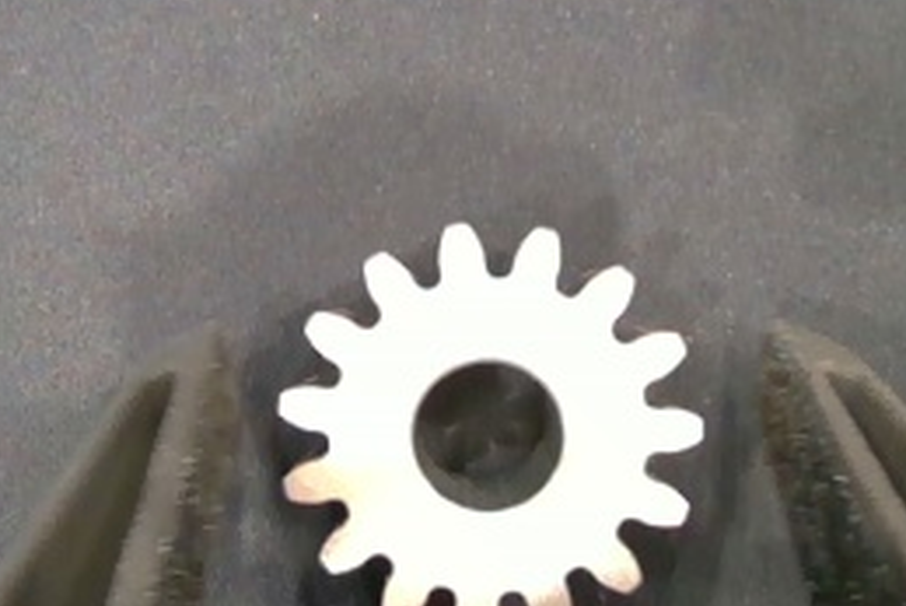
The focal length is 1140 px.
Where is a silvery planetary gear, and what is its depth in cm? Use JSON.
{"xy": [477, 320], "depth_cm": 11.5}
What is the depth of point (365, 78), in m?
0.135
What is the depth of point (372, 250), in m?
0.136
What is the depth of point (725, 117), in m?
0.133
